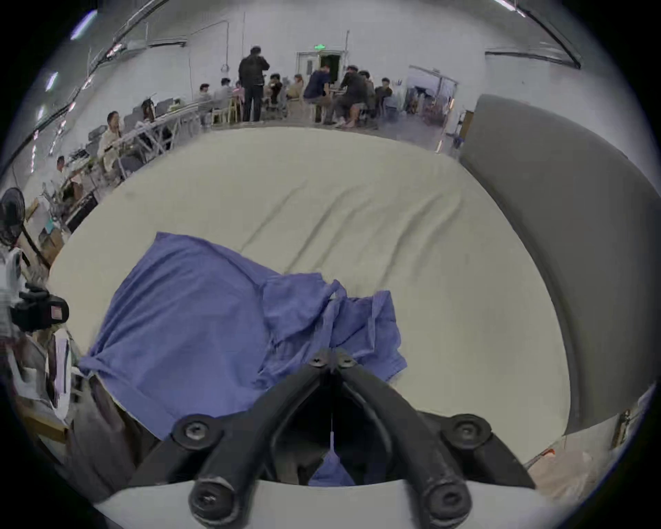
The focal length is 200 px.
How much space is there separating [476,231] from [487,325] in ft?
1.033

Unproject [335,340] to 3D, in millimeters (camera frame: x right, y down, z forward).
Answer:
(5, 77, 189)

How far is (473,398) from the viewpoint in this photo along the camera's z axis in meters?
0.199

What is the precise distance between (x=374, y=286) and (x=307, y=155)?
0.622m

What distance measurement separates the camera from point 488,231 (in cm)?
47.6

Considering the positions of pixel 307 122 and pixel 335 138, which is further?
pixel 307 122

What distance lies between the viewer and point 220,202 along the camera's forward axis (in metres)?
0.457

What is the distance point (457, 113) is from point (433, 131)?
1.247 m

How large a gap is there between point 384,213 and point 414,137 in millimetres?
4545

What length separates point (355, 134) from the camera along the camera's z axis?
3.322ft

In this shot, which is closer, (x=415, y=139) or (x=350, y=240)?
(x=350, y=240)

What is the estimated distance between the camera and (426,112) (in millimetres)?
4776

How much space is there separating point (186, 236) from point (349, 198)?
41.8 centimetres

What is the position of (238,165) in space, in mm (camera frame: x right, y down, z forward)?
(-347, -374, 624)

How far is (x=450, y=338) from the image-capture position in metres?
0.267

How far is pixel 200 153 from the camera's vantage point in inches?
29.85

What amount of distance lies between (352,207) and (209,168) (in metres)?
0.599

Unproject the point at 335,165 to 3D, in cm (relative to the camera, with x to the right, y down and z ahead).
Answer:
(1.6, -35.3, 64.2)

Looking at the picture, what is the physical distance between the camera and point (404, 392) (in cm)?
21.5

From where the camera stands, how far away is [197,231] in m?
0.381

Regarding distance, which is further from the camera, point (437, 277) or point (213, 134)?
point (213, 134)

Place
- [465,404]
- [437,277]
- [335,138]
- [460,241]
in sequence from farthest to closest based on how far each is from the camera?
[335,138], [460,241], [437,277], [465,404]

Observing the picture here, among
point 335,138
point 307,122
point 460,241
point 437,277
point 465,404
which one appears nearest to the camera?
point 465,404
